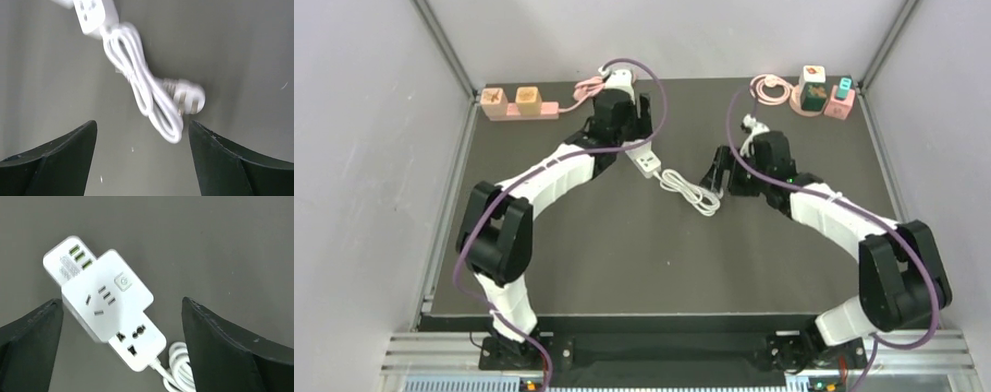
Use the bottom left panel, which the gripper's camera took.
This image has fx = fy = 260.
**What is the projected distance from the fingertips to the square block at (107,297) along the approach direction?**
The square block at (107,297) lies ahead of the gripper tips, along the gripper axis, by 0.074 m.

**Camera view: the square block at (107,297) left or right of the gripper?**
Compared with the jaws, the square block at (107,297) is off to the left.

